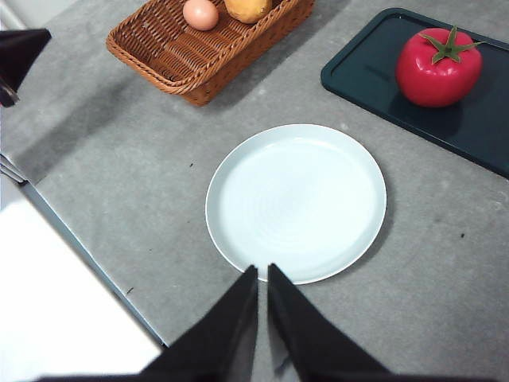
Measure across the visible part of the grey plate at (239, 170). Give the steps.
Real span ≈ 18.5 cm
Opposite edges: (210, 182), (382, 222)
Span in the image = √((382 - 210)² + (222 - 182)²) = 177 px
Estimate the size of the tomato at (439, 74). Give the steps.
Real span ≈ 7.9 cm
Opposite edges: (439, 28), (439, 107)
Span in the image = 107 - 28 = 79 px
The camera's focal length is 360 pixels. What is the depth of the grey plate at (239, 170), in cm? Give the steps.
Depth = focal length · real span / span in the image = 360 · 18.5 / 177 = 37.6 cm
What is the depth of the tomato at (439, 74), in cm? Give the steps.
Depth = focal length · real span / span in the image = 360 · 7.9 / 79 = 36.0 cm
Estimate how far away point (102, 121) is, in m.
0.512
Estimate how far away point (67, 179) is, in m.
0.472
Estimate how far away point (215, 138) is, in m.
0.453
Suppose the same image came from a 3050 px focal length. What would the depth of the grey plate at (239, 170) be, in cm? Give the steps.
Depth = focal length · real span / span in the image = 3050 · 18.5 / 177 = 318.8 cm
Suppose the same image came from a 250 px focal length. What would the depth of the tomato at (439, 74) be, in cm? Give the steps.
Depth = focal length · real span / span in the image = 250 · 7.9 / 79 = 25.0 cm
